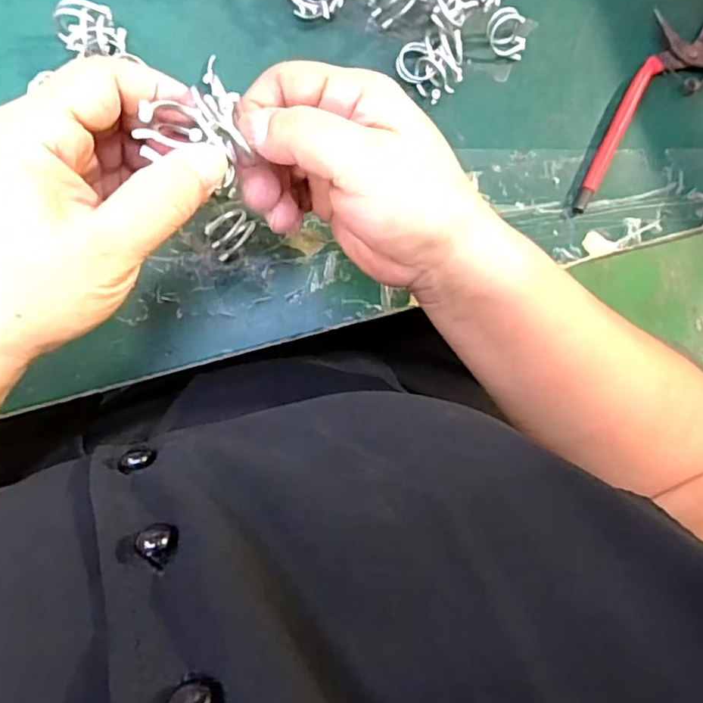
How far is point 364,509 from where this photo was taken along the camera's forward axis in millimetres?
178

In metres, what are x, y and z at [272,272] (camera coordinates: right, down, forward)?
(-0.042, -0.042, 0.304)

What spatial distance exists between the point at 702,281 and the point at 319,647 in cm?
123.2

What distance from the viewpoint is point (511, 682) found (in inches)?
5.64

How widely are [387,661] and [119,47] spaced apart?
0.984 feet

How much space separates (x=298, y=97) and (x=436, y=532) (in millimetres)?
166

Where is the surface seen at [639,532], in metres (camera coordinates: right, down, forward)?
(0.085, 0.053, 0.174)

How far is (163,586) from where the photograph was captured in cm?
15.7

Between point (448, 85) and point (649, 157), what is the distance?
13.0cm

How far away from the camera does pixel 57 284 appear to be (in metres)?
0.188

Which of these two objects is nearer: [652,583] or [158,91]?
[652,583]

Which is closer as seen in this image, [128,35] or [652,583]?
[652,583]

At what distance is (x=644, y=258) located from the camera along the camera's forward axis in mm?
1117

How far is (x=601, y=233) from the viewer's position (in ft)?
1.081

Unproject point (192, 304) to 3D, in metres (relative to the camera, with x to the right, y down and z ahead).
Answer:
(-0.082, -0.025, 0.300)

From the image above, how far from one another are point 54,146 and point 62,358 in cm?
13.6

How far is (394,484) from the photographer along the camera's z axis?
0.610 feet

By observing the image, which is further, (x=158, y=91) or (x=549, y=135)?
(x=549, y=135)

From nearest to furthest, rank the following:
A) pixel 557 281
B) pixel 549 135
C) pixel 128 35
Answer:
1. pixel 557 281
2. pixel 128 35
3. pixel 549 135

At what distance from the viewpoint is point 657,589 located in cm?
16.0

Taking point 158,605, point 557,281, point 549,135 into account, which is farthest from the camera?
point 549,135

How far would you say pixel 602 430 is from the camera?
0.897 ft

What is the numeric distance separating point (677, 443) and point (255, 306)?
8.54 inches
